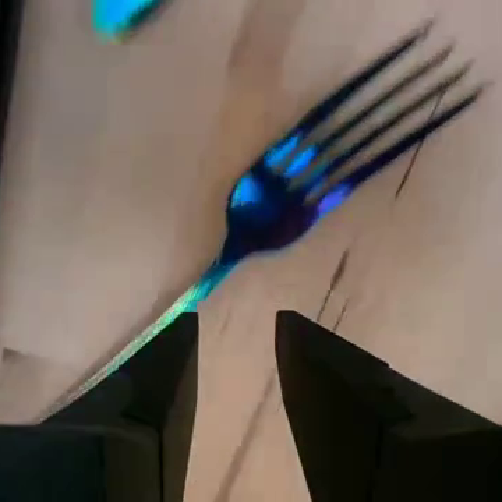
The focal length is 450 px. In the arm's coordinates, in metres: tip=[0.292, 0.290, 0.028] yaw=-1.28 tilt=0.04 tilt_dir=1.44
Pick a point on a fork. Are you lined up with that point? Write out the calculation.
Fork: pixel (290, 187)
Going straight down, the gripper lands at: (237, 287)
Gap right in the image ~ 0.014 m
Gap up in the image ~ 0.031 m
Image right, in the arm's axes = (cos(yaw), sin(yaw)) = (cos(-1.28), sin(-1.28)) = (0.287, -0.958)
Image up, in the arm's axes = (-sin(yaw), cos(yaw)) = (0.958, 0.287)
Move = gap right * image right + gap up * image up = 0.014 * (0.287, -0.958) + 0.031 * (0.958, 0.287) = (0.034, -0.005) m
New position = tip + move = (0.292, 0.290) + (0.034, -0.005) = (0.326, 0.285) m
Length of the move = sqrt(0.034**2 + (-0.005)**2) = 0.034 m
Lined up (within 0.02 m)? 0.034 >= 0.02, so no
